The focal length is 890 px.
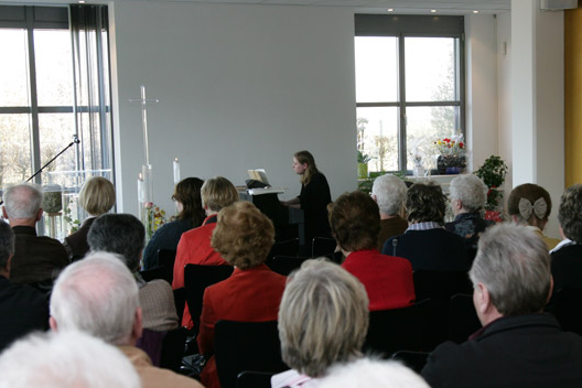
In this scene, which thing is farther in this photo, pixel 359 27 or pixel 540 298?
pixel 359 27

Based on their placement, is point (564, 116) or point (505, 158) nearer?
point (564, 116)

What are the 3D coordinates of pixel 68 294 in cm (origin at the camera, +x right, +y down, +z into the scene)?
(-54, 25, 220)

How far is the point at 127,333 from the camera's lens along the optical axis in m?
2.23

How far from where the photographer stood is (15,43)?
1225 cm

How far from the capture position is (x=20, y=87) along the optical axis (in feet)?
40.3

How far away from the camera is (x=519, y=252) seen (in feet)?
8.49

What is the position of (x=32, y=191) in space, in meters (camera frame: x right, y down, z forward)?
(-1.42, -0.01, 4.98)

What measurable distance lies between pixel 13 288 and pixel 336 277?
5.04 feet

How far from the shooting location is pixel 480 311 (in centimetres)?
266

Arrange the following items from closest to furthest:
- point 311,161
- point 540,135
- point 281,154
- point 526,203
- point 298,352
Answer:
1. point 298,352
2. point 526,203
3. point 540,135
4. point 311,161
5. point 281,154

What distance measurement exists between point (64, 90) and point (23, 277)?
7985mm

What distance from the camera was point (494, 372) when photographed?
2218mm

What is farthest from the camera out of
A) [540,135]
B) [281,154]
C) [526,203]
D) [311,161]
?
[281,154]

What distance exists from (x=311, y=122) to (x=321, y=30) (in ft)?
4.48

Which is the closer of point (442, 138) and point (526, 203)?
point (526, 203)

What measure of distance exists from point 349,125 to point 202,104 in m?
2.34

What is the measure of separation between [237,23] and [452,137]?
14.0 ft

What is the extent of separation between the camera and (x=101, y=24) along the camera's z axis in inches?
481

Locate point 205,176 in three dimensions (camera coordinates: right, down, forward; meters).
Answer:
(-1.19, -0.24, 12.54)

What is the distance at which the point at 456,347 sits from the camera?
7.48 feet

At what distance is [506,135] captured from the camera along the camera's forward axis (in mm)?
14668

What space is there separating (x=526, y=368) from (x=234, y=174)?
10.5 meters
